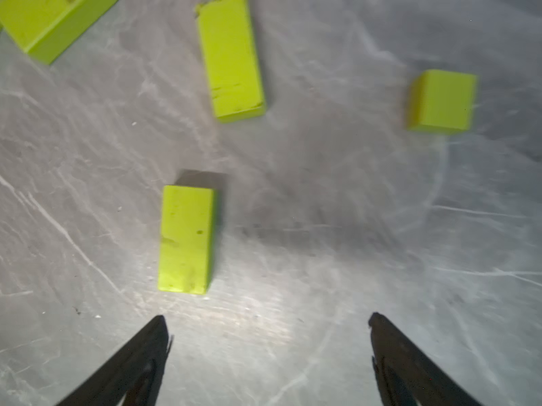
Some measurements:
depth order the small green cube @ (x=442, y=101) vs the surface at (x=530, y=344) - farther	surface at (x=530, y=344)
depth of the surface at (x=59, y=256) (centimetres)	15.1
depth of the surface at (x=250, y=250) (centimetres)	15.3
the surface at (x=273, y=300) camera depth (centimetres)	15.5
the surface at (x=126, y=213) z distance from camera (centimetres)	15.0
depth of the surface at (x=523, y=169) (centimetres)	15.2
